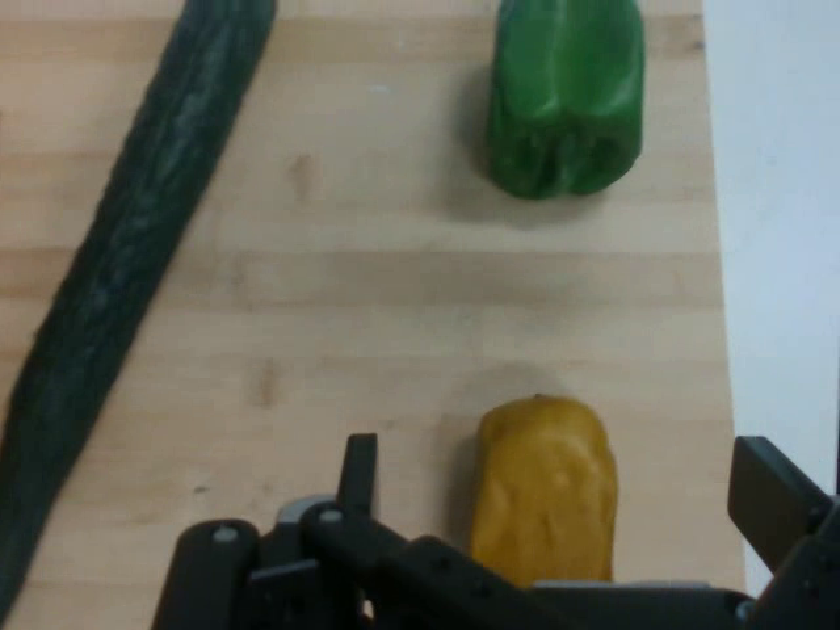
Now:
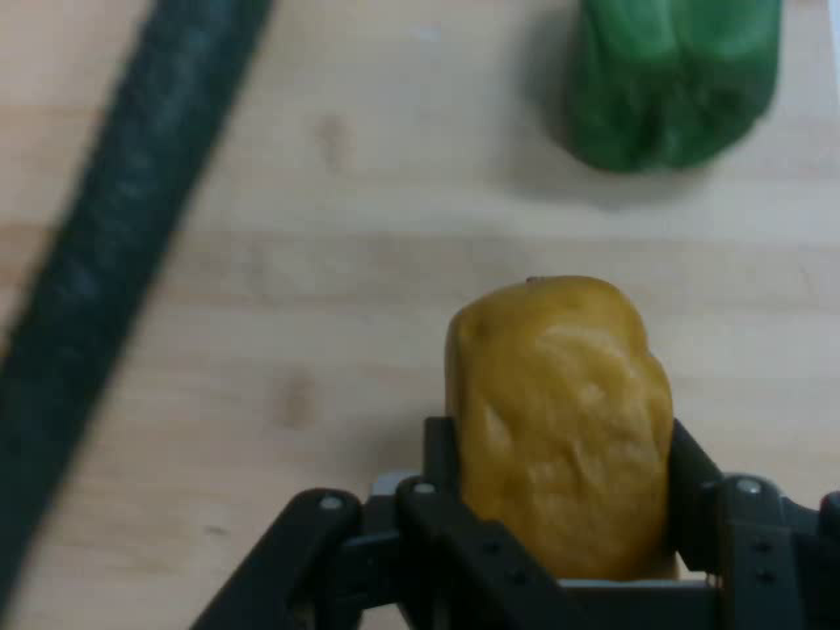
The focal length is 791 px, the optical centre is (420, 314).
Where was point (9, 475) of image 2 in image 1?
[45, 446]
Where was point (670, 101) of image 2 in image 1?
[558, 145]
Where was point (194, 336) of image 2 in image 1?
[191, 337]
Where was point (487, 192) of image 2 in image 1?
[427, 217]
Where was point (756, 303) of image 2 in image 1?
[642, 304]
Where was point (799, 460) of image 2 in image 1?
[675, 429]
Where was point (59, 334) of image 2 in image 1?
[83, 335]
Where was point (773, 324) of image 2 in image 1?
[655, 320]
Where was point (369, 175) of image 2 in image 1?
[332, 205]
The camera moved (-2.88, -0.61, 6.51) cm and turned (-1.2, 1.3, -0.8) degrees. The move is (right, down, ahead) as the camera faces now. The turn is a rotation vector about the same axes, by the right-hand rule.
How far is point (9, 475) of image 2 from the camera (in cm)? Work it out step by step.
In image 1: (45, 446)
Lens distortion: small
Corrected for the turn = (45, 446) rotated by (1.2, -1.3, 0.8) degrees = (22, 425)
Shift in y = 425 - 475 = -50 px
Pixels from centre = 425 - 314 = 111 px
Depth = (focal length × move down - pixels from centre × move ahead) / shift = (791 × (-0.61) - 111 × 6.51) / (-50) = (-482.51 - 722.61) / (-50) = -1205.12 / (-50) = 24.1 cm
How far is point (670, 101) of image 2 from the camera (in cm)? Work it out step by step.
In image 1: (558, 145)
Lens distortion: small
Corrected for the turn = (558, 145) rotated by (1.2, -1.3, 0.8) degrees = (543, 130)
Shift in x = 543 - 670 = -127 px
Pixels from centre = 543 - 420 = 123 px
Depth = (focal length × move right - pixels from centre × move ahead) / shift = (791 × (-2.88) - 123 × 6.51) / (-127) = (-2278.08 - 800.73) / (-127) = -3078.81 / (-127) = 24.2 cm
